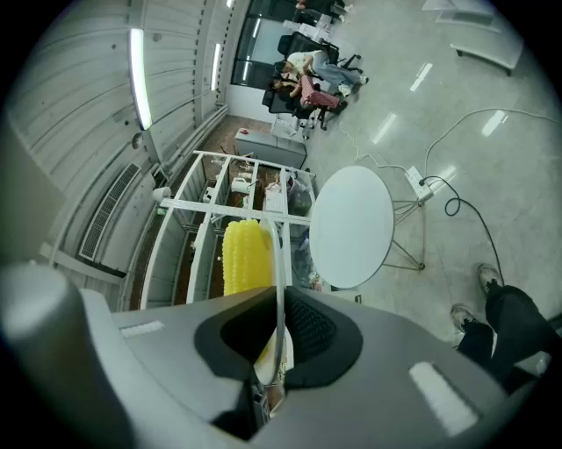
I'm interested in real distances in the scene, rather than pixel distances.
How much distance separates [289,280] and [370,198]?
1030 millimetres

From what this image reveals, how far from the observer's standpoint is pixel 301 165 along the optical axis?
109.20 inches

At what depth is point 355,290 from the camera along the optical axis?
0.990m

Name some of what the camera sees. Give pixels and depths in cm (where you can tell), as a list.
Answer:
- table (351, 228): 44.2 cm
- corn cob (245, 255)

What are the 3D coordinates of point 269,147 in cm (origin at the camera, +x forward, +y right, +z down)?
(240.4, -26.5, -148.2)

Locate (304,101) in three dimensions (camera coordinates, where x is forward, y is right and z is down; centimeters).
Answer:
(133.4, 27.7, -155.9)

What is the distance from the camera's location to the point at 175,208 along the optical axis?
1.174 meters

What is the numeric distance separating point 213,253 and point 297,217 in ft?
3.903

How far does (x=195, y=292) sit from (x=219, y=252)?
2.579 feet

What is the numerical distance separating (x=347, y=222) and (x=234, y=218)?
5.627ft

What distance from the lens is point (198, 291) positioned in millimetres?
1112

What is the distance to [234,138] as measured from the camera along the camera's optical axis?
3.201m

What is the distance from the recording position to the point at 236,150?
2374mm

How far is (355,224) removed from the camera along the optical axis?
0.426 metres

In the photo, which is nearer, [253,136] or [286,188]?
[286,188]

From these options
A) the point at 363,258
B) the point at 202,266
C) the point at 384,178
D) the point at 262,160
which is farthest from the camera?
the point at 262,160

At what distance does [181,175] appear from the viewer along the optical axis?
216.6cm

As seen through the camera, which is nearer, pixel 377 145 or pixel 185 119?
pixel 377 145
